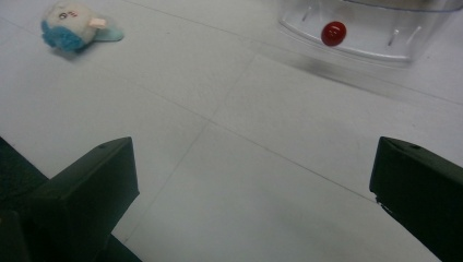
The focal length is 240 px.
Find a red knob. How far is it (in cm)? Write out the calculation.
Pixel: (334, 30)
Edges: (323, 28), (343, 38)
Apparent size = sqrt((343 - 323)^2 + (38 - 28)^2) = 22 px
True size: about 1.5 cm
Distance = focal length * true size / apparent size = 240 * 1.5 / 22 = 16.4 cm
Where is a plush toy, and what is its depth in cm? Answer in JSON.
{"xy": [74, 26], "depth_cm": 23.9}
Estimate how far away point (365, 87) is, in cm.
18.4
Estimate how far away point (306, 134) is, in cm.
17.6
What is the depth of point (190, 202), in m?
0.17
